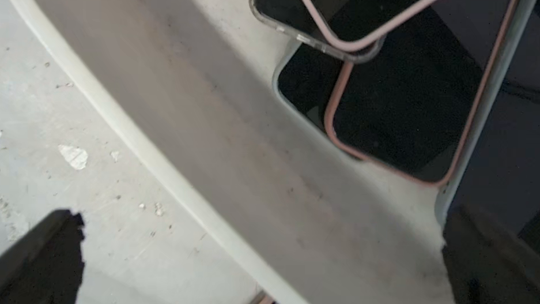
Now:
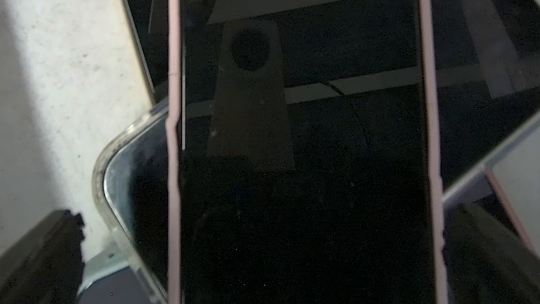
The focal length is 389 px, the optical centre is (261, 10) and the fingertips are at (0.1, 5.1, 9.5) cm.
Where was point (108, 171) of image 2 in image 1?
[256, 5]
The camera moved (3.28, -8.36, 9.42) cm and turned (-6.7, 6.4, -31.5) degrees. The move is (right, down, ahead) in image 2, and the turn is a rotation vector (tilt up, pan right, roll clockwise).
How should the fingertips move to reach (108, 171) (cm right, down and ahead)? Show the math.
Same point in image 1: (256, 5)
Lens distortion: small
Without the rotation = (256, 5) rotated by (6.7, -6.4, 31.5) degrees = (230, -52)
Parallax in y = -52 − 171 = -223 px
Pixels from centre = -52 − 10 = -62 px
Depth = (focal length × move down − pixels from centre × move ahead) / parallax = (389 × (-8.36) − (-62) × 9.42) / (-223) = (-3252.04 − (-584.04)) / (-223) = -2668 / (-223) = 12.0 cm
Right of the camera ≈ -4.7 cm
Down from the camera ≈ 4.7 cm
From the fingertips = (right, down, depth) − fingertips = (-4.7, 4.7, 12.0) − (0.1, 5.1, 9.5) = (-4.8, -0.4, 2.5) cm
Would closing now pinch that exact spot? no
